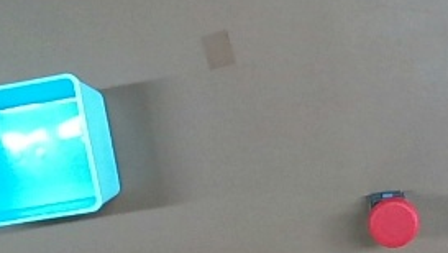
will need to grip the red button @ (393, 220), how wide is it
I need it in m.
I'd say 0.04 m.
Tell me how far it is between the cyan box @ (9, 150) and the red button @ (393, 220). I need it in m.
Just about 0.35 m.
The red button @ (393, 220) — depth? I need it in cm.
The depth is 49 cm.
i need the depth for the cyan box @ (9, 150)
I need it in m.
Depth: 0.57 m.
